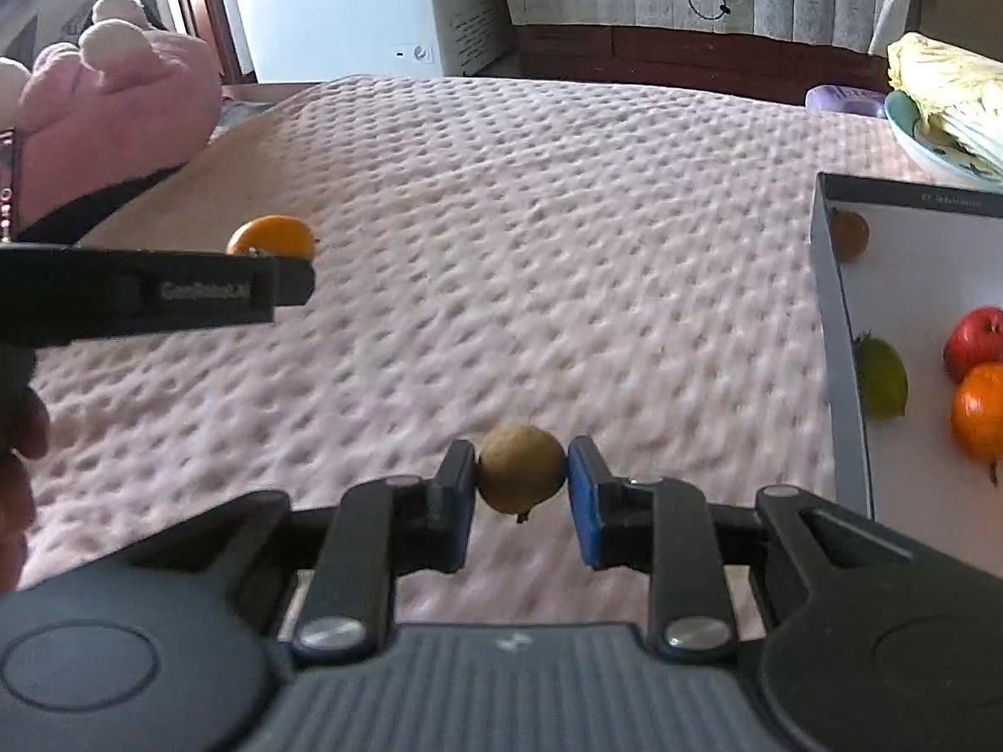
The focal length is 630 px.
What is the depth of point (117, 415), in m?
0.27
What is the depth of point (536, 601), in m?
0.18
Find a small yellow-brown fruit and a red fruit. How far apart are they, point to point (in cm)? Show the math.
Small yellow-brown fruit: pixel (523, 465), depth ~ 12.9 cm
Red fruit: pixel (986, 336), depth ~ 20.3 cm
Gap in the image plane ~ 19.2 cm
Depth gap = 20.3 - 12.9 = 7.4 cm
Straight-line distance = sqrt(gap in the image plane**2 + depth gap**2) = sqrt(19.2**2 + 7.4**2) = 20.6 cm
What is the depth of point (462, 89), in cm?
56.3
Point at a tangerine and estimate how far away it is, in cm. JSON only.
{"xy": [995, 396], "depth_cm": 17.8}
